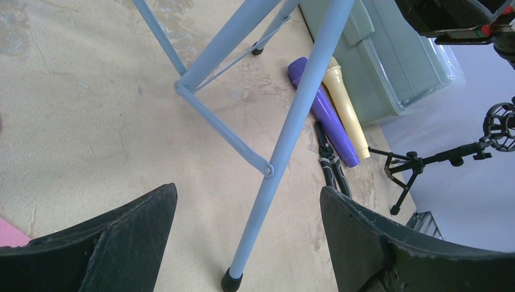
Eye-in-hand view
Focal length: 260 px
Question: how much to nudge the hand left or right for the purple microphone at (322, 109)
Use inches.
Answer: right: 4.9 in

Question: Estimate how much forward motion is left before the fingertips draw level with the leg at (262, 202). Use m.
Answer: 0.030 m

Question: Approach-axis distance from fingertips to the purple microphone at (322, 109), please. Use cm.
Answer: 30.3 cm

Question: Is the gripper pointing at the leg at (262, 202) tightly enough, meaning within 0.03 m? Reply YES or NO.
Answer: NO

